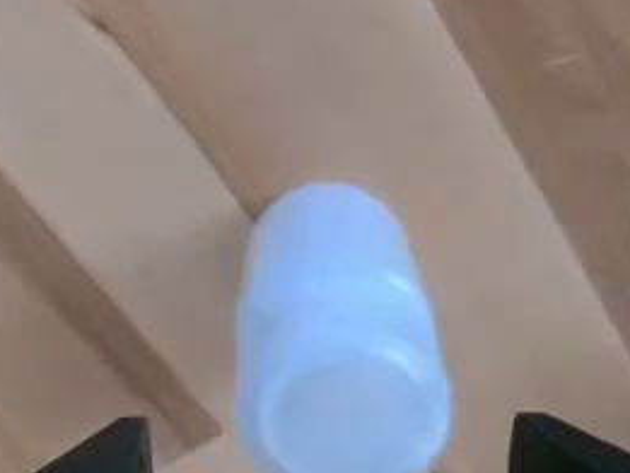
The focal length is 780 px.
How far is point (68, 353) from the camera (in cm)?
17.9
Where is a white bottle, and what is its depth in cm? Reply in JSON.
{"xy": [341, 348], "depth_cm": 10.6}
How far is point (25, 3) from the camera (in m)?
0.14
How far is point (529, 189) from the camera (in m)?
0.16
